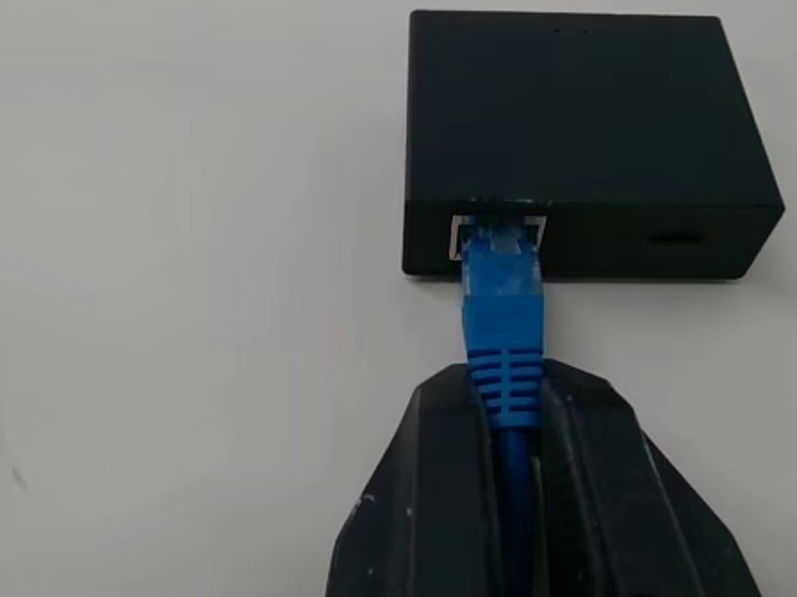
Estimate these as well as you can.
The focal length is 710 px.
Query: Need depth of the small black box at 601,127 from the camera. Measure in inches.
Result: roughly 4.1 inches
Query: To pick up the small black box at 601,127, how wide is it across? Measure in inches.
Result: roughly 2.1 inches
